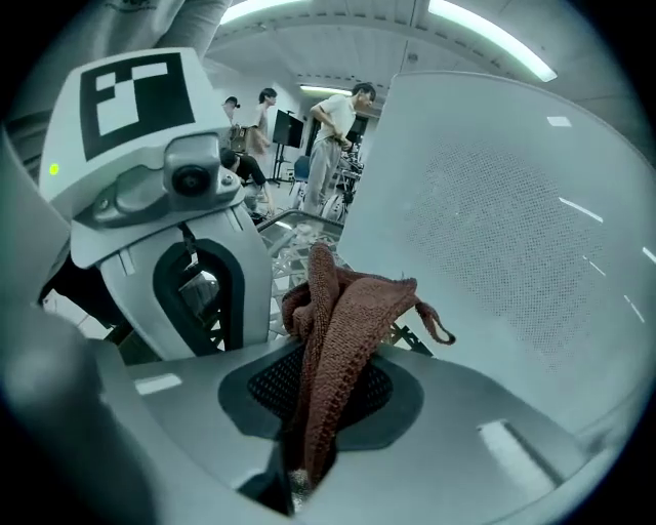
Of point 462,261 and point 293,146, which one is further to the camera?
point 293,146

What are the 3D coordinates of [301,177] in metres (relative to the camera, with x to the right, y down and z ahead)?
(-0.429, -1.398, 2.417)

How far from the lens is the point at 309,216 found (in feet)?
1.14

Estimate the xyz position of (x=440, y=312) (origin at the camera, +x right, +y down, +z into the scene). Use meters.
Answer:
(0.100, 0.046, 0.114)

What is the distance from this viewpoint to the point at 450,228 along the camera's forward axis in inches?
3.95

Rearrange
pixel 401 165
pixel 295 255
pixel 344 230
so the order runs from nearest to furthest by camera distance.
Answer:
1. pixel 401 165
2. pixel 344 230
3. pixel 295 255

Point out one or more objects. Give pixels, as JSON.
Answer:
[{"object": "white microwave", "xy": [513, 256]}, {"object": "brown cloth", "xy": [342, 307]}]

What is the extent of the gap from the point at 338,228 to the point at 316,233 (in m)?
0.06

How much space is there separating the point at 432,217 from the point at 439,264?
3.9 cm

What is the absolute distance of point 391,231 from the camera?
147 millimetres

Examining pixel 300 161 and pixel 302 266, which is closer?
pixel 302 266

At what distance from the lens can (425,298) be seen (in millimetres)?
126

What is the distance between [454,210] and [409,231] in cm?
4.3

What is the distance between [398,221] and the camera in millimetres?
139

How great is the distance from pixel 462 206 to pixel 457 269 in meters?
0.05

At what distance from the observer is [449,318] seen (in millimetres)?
108

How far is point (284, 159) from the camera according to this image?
11.288 feet

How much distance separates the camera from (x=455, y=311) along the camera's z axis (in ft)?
0.34
